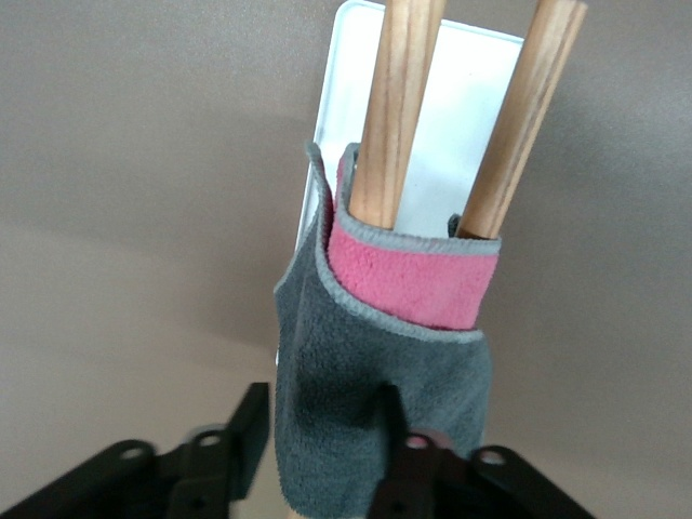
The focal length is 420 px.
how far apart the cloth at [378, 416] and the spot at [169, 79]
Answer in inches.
8.3 in
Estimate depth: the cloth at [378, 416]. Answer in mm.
145 mm
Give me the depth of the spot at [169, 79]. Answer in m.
0.233 m
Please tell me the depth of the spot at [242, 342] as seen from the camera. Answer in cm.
30.4 cm
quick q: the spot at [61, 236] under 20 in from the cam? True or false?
true
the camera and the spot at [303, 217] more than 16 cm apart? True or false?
true
